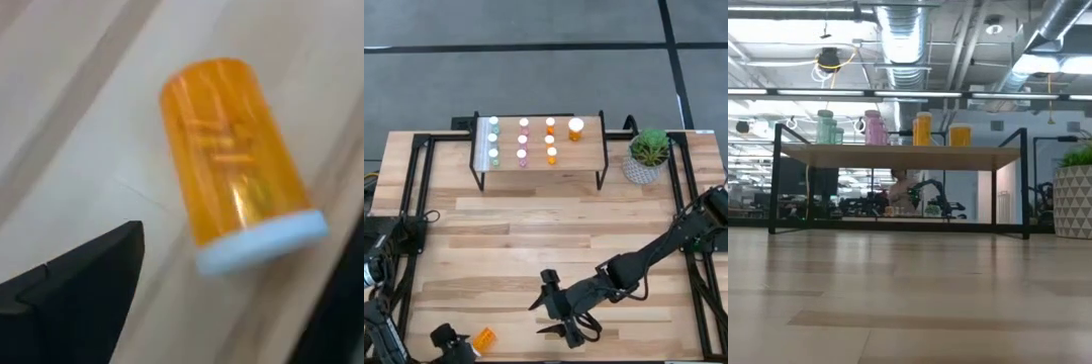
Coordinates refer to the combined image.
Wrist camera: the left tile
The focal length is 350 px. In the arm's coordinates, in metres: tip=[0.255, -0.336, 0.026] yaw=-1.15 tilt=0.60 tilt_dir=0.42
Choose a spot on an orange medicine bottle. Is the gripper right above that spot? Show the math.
Orange medicine bottle: at (235, 162)
Spot straight below the gripper: (265, 235)
Error right in the picture ≈ -0.010 m
Error up in the picture ≈ 0.022 m
Picture right, in the arm's axes = (cos(yaw), sin(yaw)) = (cos(-1.15), sin(-1.15)) = (0.408, -0.913)
Picture up, in the arm's axes = (-sin(yaw), cos(yaw)) = (0.913, 0.408)
Move = error right × picture right + error up × picture up = -0.010 × (0.408, -0.913) + 0.022 × (0.913, 0.408) = (0.016, 0.018) m
Goal = tip + move = (0.255, -0.336) + (0.016, 0.018) = (0.271, -0.318) m
Length of the move = √(0.016² + 0.018²) = 0.024 m
Lined up (within 0.02 m)? 0.024 ≥ 0.02, so no
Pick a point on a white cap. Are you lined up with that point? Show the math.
White cap: at (262, 242)
Spot straight below the gripper: (265, 235)
Error right in the picture ≈ -0.002 m
Error up in the picture ≈ -0.002 m
Picture right, in the arm's axes = (cos(yaw), sin(yaw)) = (cos(-1.15), sin(-1.15)) = (0.408, -0.913)
Picture up, in the arm's axes = (-sin(yaw), cos(yaw)) = (0.913, 0.408)
Move = error right × picture right + error up × picture up = -0.002 × (0.408, -0.913) + (-0.002) × (0.913, 0.408) = (-0.003, 0.001) m
Goal = tip + move = (0.255, -0.336) + (-0.003, 0.001) = (0.252, -0.335) m
Length of the move = √((-0.003)² + 0.001²) = 0.003 m
Lined up (within 0.02 m)? 0.003 < 0.02, so yes
